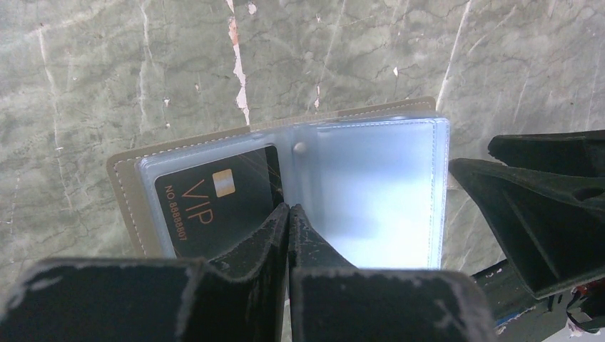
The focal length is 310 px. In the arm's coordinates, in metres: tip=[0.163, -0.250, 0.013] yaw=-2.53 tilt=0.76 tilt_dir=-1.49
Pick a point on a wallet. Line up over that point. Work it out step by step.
Wallet: pixel (352, 163)
Spot straight below the gripper: (281, 203)
Gap right in the picture ≈ 0.027 m
Gap up in the picture ≈ 0.023 m
Picture right, in the arm's axes = (cos(yaw), sin(yaw)) = (cos(-2.53), sin(-2.53)) = (-0.819, -0.574)
Picture up, in the arm's axes = (-sin(yaw), cos(yaw)) = (0.574, -0.819)
Move = gap right · picture right + gap up · picture up = 0.027 · (-0.819, -0.574) + 0.023 · (0.574, -0.819) = (-0.009, -0.034) m
Goal = tip + move = (0.163, -0.250) + (-0.009, -0.034) = (0.154, -0.284) m
Distance to move = √((-0.009)² + (-0.034)²) = 0.035 m
Lined up before the move (within 0.02 m)? 0.035 ≥ 0.02, so no
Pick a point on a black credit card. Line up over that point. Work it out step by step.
Black credit card: pixel (221, 195)
Spot straight below the gripper: (281, 203)
Gap right in the picture ≈ -0.031 m
Gap up in the picture ≈ 0.011 m
Picture right, in the arm's axes = (cos(yaw), sin(yaw)) = (cos(-2.53), sin(-2.53)) = (-0.819, -0.574)
Picture up, in the arm's axes = (-sin(yaw), cos(yaw)) = (0.574, -0.819)
Move = gap right · picture right + gap up · picture up = -0.031 · (-0.819, -0.574) + 0.011 · (0.574, -0.819) = (0.032, 0.009) m
Goal = tip + move = (0.163, -0.250) + (0.032, 0.009) = (0.195, -0.241) m
Distance to move = √(0.032² + 0.009²) = 0.033 m
Lined up before the move (within 0.02 m)? 0.033 ≥ 0.02, so no
